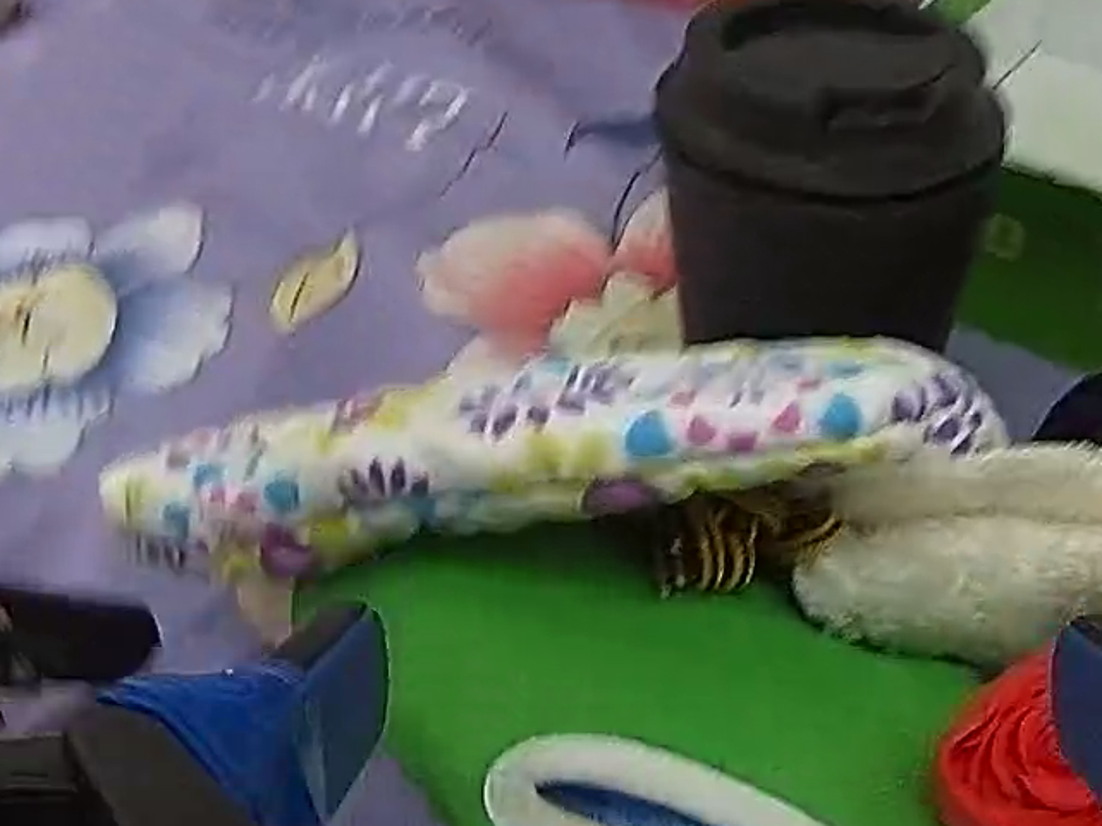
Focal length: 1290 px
1. If a zoomed-in crop is centered on the floral oven mitt @ column 559, row 448 and I want it on the black lidded cup @ column 826, row 190 instead, which way do I slide the crop, right or left?
right
2. A sideways reach starts at the green plush @ column 628, row 706 and ends at the black lidded cup @ column 826, row 190. Which image direction is that, left or right?
right
